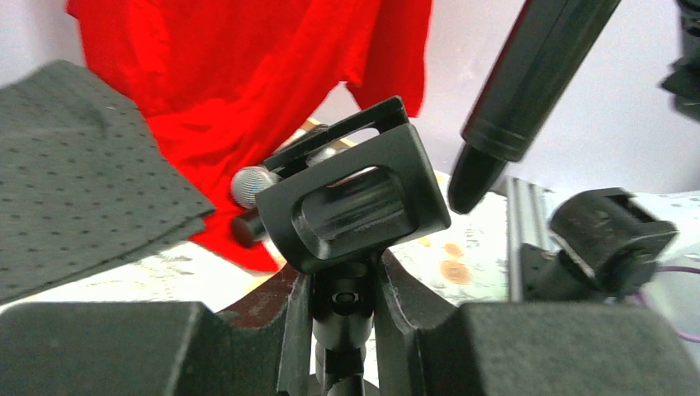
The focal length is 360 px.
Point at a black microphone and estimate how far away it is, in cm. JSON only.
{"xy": [557, 26], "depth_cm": 13.6}
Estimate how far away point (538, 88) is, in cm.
14.7
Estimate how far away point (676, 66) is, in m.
0.262
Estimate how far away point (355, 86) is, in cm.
47.7
